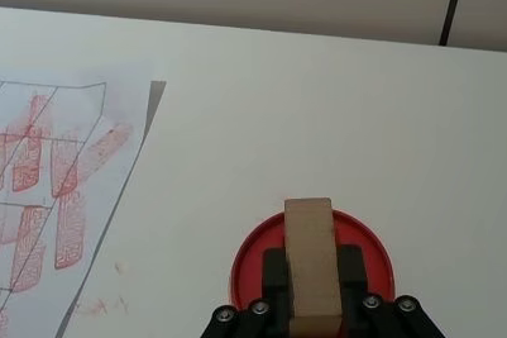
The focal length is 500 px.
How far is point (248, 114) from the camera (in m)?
0.271
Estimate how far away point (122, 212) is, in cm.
23.4
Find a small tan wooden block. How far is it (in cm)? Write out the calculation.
Pixel: (310, 246)
Endpoints: (290, 271), (337, 268)
Span in the image = √((337 - 290)² + (271 - 268)²) = 47 px
Actual span ≈ 1.5 cm
Distance = focal length · actual span / span in the image = 500 · 1.5 / 47 = 16.0 cm
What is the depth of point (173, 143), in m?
0.258
